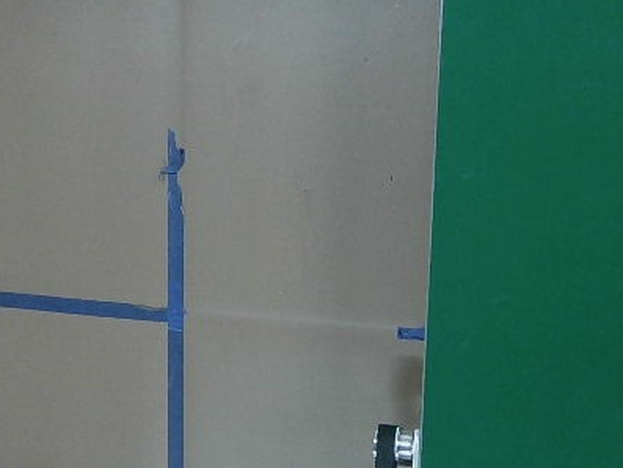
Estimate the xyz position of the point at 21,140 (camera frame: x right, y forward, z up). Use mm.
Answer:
(-176, 464, 57)

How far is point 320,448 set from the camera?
0.45 meters

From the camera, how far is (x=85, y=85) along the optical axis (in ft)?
1.47

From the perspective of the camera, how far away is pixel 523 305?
13.26 inches

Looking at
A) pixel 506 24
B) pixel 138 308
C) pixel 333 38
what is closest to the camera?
pixel 506 24

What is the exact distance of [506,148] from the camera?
327 mm

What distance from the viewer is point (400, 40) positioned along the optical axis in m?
0.40

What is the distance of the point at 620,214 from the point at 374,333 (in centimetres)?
16.6

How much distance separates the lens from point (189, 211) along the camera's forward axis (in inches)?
17.54

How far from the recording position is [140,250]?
1.499 ft

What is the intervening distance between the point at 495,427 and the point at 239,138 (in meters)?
0.22

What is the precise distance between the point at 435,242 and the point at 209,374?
0.19 metres

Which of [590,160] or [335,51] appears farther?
[335,51]

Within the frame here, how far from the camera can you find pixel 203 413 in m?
0.46

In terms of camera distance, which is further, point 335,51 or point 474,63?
point 335,51

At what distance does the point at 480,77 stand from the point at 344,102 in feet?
0.35

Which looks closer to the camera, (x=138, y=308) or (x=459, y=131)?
(x=459, y=131)

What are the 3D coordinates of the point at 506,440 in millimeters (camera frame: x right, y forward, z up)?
(95, 348, -102)

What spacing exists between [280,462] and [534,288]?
21.0 cm

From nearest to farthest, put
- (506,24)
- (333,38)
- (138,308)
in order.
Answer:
(506,24) < (333,38) < (138,308)

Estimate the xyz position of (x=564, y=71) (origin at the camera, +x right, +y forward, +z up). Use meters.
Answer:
(0.113, 0.317, 0.073)

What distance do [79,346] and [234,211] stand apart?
136 mm

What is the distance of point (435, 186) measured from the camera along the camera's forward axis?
33.7 centimetres
